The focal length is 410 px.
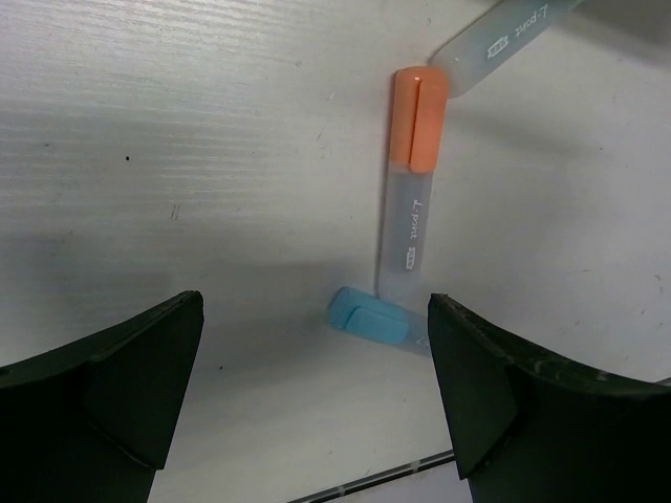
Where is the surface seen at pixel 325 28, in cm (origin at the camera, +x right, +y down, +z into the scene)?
(-0.1, -9.1, 16.5)

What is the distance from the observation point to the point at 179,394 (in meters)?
0.13

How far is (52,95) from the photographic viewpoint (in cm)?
13.6

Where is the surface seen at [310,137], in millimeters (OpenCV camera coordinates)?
(-7, -51, 180)

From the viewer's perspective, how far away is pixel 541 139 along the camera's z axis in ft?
0.79

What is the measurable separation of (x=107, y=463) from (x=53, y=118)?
11.4 centimetres

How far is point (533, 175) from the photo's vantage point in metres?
0.25

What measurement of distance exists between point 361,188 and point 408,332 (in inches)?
3.54

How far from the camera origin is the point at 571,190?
26.9cm

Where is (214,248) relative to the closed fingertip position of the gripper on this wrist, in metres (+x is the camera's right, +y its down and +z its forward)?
(-0.044, -0.020, 0.032)

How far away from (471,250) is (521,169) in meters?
0.06

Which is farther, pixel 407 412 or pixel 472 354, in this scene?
pixel 407 412

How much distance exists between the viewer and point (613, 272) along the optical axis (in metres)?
0.33

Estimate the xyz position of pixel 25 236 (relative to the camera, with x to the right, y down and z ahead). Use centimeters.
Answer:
(-11.0, -0.7, 14.9)

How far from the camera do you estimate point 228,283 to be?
0.19m

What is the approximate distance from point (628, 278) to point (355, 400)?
26.4 centimetres

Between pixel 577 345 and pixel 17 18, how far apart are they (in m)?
0.42

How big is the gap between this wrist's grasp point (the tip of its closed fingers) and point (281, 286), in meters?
0.06

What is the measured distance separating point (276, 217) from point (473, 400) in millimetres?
118

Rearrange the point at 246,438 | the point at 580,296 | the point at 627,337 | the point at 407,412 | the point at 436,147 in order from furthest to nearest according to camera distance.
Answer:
1. the point at 627,337
2. the point at 580,296
3. the point at 407,412
4. the point at 246,438
5. the point at 436,147

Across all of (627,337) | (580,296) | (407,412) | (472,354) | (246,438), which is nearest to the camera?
(472,354)

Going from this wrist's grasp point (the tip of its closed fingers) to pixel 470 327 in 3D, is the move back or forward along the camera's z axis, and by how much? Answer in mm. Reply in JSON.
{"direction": "back", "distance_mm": 44}

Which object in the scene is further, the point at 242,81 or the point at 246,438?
the point at 246,438

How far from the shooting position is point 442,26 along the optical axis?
185 millimetres

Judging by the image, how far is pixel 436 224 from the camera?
0.757 ft

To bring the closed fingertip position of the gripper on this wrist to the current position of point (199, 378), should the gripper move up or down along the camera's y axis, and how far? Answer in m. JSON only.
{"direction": "down", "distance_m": 0.045}

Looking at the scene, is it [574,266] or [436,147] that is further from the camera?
[574,266]
